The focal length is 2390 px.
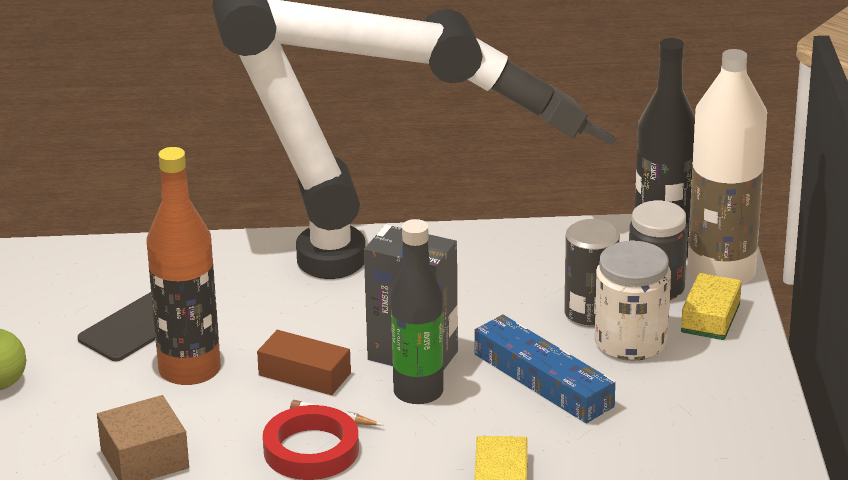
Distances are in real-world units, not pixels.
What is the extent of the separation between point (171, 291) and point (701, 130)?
2.228 feet

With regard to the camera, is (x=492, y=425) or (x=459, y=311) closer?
(x=492, y=425)

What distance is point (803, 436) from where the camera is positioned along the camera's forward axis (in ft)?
9.11

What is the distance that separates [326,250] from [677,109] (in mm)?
481

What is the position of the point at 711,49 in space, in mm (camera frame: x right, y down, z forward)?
(587, -389, 4885)

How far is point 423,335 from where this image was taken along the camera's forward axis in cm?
278.8

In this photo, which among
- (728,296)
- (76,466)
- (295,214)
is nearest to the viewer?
(76,466)

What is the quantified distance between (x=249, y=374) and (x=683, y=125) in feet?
2.04

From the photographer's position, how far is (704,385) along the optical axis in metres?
2.86

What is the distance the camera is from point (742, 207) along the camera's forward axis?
2.98 m

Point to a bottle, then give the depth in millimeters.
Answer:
[182, 281], 2800 millimeters

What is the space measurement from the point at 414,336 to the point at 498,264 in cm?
33.3

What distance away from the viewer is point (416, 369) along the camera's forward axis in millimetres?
2813

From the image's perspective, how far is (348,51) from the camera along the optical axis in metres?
2.96

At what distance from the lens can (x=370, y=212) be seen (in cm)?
437.6

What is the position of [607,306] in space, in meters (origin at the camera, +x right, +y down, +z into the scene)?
(0.220, 0.080, 2.875)

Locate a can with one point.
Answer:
[585, 266]

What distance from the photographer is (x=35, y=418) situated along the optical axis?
2.83 metres

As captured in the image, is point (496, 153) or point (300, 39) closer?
point (300, 39)
